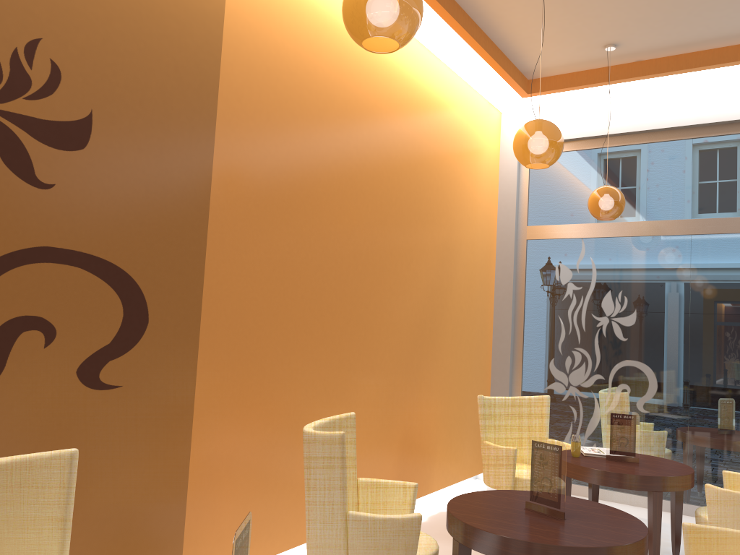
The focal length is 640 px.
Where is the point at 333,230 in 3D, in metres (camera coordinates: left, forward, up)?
(0.25, 4.31, 0.31)

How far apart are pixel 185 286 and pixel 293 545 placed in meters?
1.83

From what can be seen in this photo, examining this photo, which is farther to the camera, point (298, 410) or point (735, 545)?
point (298, 410)

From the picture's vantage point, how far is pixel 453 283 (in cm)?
588

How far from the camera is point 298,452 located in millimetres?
3997

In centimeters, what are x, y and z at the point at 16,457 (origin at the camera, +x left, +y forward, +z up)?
(113, 206, -58)

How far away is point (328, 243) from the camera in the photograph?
4258 millimetres

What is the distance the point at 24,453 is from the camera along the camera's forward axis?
2549mm

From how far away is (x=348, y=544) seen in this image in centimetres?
276

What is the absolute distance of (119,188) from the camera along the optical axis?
292 centimetres

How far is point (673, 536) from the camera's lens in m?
4.35

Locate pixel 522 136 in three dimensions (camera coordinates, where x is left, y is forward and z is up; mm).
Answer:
(-899, 3769, 831)

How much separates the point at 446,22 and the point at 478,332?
2916mm

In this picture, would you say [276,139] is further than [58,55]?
Yes

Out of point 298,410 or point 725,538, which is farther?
point 298,410

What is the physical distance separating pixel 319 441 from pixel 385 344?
208 centimetres

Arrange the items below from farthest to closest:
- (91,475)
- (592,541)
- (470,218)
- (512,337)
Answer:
(512,337) → (470,218) → (91,475) → (592,541)

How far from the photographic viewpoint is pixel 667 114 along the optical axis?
598cm

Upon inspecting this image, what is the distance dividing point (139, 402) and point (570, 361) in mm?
4512

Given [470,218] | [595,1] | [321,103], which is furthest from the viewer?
[470,218]

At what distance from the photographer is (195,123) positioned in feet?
10.8

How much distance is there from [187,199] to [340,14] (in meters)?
1.93

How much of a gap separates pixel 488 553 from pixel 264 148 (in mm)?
2444
